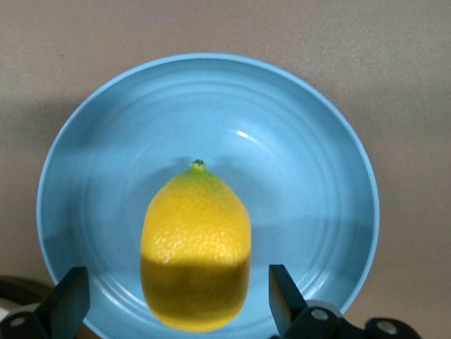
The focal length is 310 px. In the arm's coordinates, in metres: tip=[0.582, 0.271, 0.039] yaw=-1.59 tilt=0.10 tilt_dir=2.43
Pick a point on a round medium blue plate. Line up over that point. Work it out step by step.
Round medium blue plate: pixel (301, 165)
Spot straight below the gripper: (179, 269)
Offset right in the picture ≈ 0.071 m
Offset up in the picture ≈ 0.049 m
Picture right, in the arm's axes = (cos(yaw), sin(yaw)) = (cos(-1.59), sin(-1.59)) = (-0.019, -1.000)
Picture up, in the arm's axes = (-sin(yaw), cos(yaw)) = (1.000, -0.019)
Move = offset right * picture right + offset up * picture up = 0.071 * (-0.019, -1.000) + 0.049 * (1.000, -0.019) = (0.048, -0.072) m
Target = tip + move = (0.582, 0.271) + (0.048, -0.072) = (0.630, 0.199) m
Distance to move = sqrt(0.048^2 + (-0.072)^2) = 0.087 m
Lined up before the move (within 0.02 m)? 0.087 >= 0.02, so no
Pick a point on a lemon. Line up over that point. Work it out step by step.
Lemon: pixel (195, 247)
Spot straight below the gripper: (179, 269)
Offset right in the picture ≈ 0.011 m
Offset up in the picture ≈ 0.021 m
Picture right, in the arm's axes = (cos(yaw), sin(yaw)) = (cos(-1.59), sin(-1.59)) = (-0.019, -1.000)
Picture up, in the arm's axes = (-sin(yaw), cos(yaw)) = (1.000, -0.019)
Move = offset right * picture right + offset up * picture up = 0.011 * (-0.019, -1.000) + 0.021 * (1.000, -0.019) = (0.021, -0.011) m
Target = tip + move = (0.582, 0.271) + (0.021, -0.011) = (0.603, 0.260) m
Distance to move = sqrt(0.021^2 + (-0.011)^2) = 0.024 m
Lined up before the move (within 0.02 m)? 0.024 >= 0.02, so no
